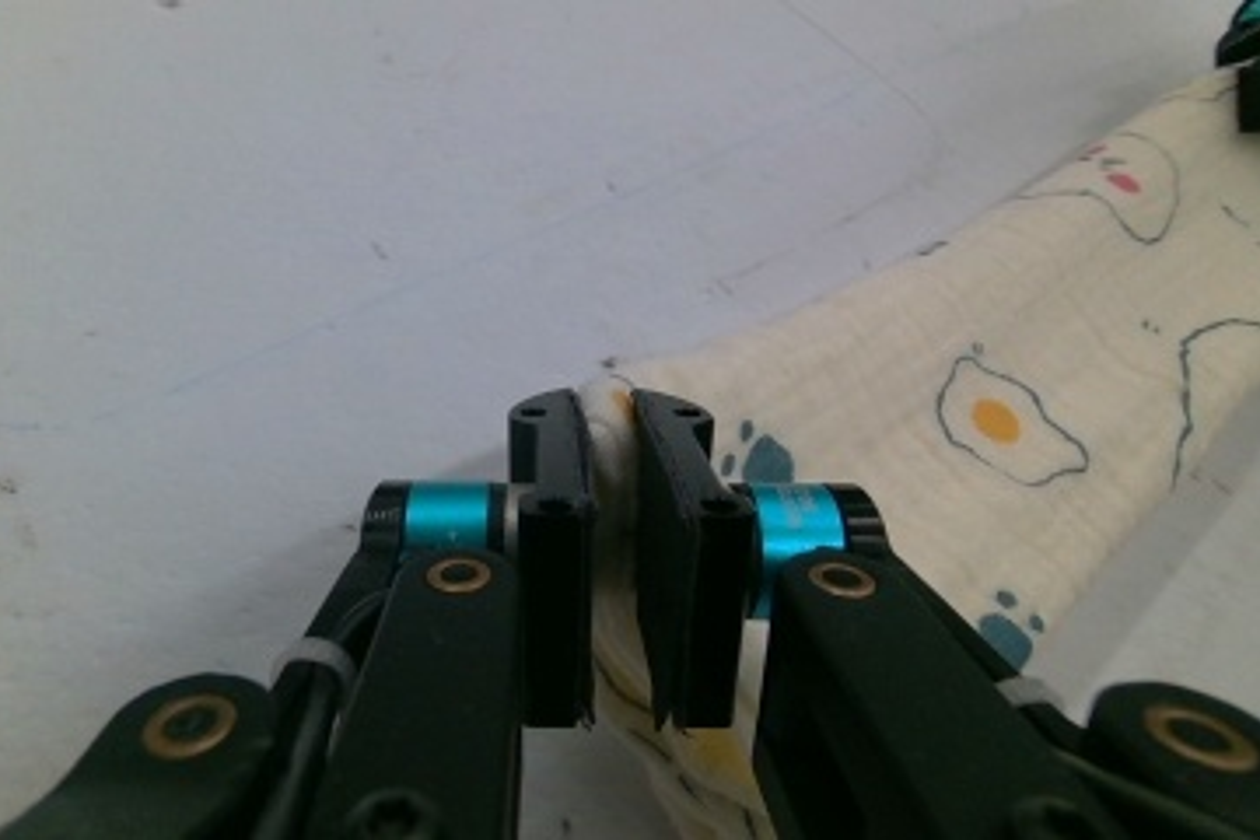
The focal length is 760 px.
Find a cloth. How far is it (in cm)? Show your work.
Pixel: (1009, 383)
Edge pixels: (864, 282), (1039, 637)
Apparent size = sqrt((1039 - 864)^2 + (637 - 282)^2) = 396 px
Actual size: about 8.3 cm
Depth = focal length * actual size / apparent size = 760 * 8.3 / 396 = 15.9 cm
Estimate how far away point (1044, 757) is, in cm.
4.9
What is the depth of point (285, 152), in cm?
17.9
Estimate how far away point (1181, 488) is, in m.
0.181
